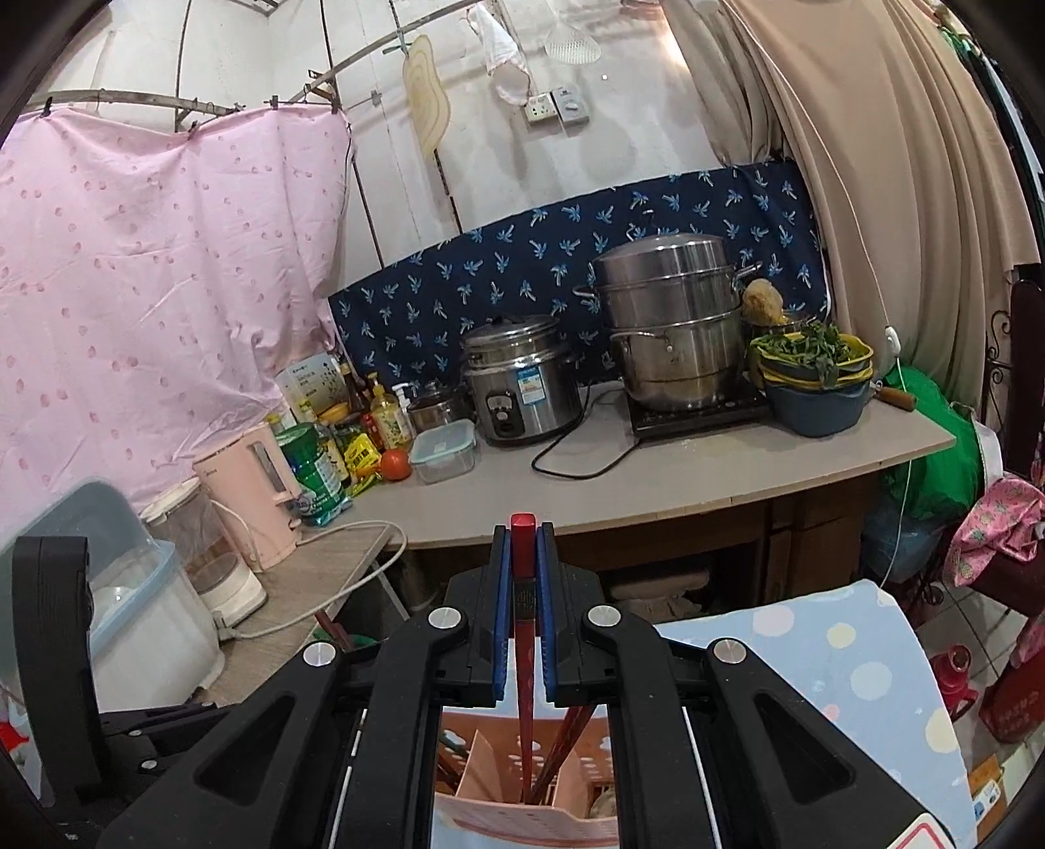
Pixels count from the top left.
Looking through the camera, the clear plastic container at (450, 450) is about eighty-three centimetres away.
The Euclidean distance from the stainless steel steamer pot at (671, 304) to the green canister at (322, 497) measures eighty centimetres.
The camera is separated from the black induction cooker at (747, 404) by sixty-nine centimetres.
